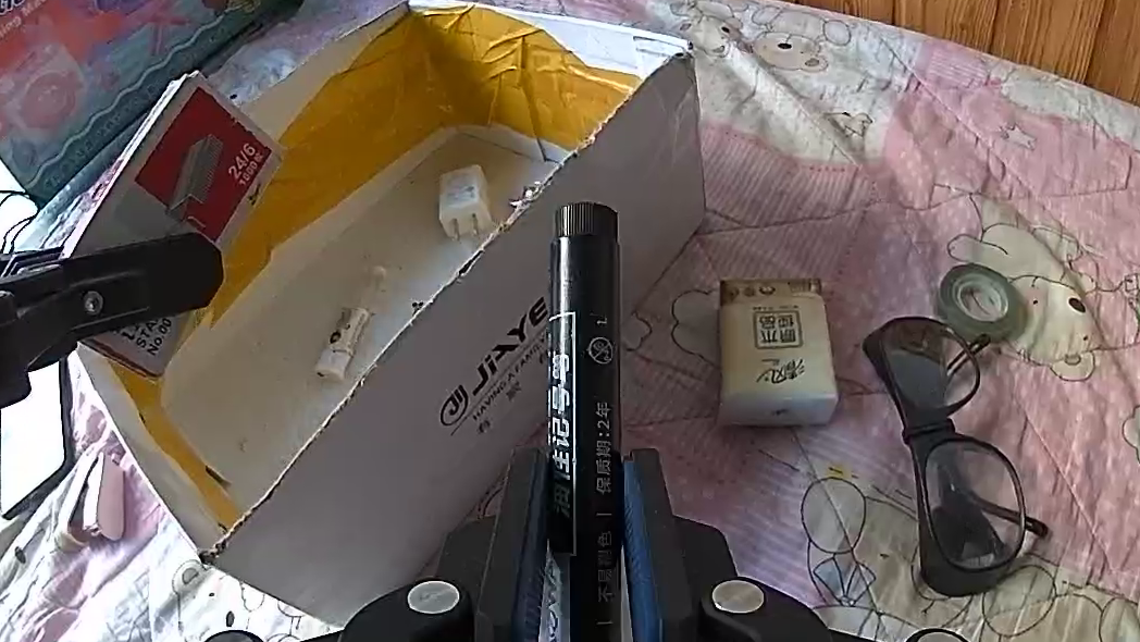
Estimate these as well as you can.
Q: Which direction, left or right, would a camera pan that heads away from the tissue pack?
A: left
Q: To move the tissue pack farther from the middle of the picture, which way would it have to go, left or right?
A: right
